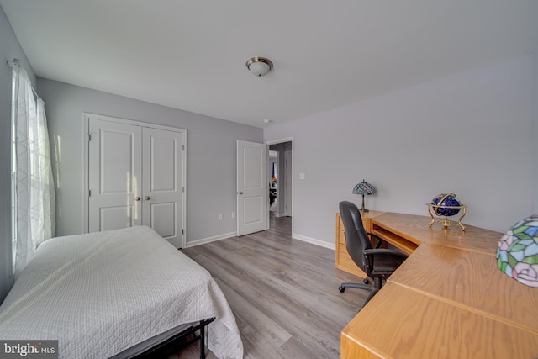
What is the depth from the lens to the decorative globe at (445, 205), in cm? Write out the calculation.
Edges: (430, 204), (461, 204)
Real span across the line of sight ~ 27.7 cm
Apparent span = 461 - 430 = 31 px
Focal length ~ 190 px
Depth = focal length * real span / apparent span = 190 * 27.7 / 31 = 169.8 cm
